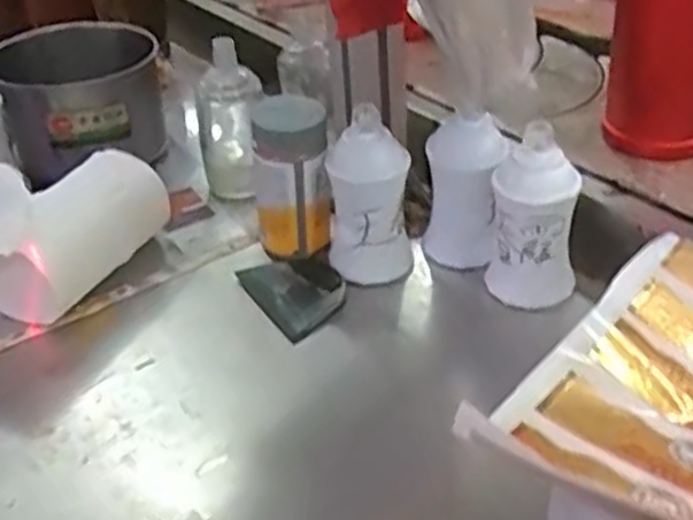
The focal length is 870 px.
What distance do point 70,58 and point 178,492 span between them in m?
0.46

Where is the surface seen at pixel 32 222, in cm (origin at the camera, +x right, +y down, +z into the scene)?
(-20.7, -2.5, 58.4)

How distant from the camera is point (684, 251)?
504 millimetres

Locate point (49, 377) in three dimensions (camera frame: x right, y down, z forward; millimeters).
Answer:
(-188, 75, 560)

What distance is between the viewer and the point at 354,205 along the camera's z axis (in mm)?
583

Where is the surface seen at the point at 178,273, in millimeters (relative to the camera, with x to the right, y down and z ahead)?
(-120, 9, 626)

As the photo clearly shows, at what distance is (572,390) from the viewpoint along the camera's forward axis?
420 millimetres

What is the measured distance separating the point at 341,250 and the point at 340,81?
13.7 centimetres

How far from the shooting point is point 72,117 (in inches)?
27.49

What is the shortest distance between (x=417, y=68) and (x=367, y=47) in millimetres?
201

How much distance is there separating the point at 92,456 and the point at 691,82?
487 mm

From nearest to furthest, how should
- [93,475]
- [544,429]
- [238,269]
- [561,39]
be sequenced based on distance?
[544,429] < [93,475] < [238,269] < [561,39]

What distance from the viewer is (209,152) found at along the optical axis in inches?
27.90

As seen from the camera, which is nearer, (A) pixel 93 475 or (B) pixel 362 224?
(A) pixel 93 475

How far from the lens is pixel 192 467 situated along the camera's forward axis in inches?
18.81

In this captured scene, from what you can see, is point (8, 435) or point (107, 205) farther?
point (107, 205)

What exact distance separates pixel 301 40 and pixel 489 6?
25.5cm

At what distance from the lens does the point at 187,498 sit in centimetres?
45.9

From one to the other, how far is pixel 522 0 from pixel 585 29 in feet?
1.38

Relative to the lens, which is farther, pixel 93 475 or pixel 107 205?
pixel 107 205

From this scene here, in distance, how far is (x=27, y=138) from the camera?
70.8cm

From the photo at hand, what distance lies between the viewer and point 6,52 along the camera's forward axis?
2.407ft

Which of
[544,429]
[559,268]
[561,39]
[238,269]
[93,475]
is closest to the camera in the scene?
[544,429]
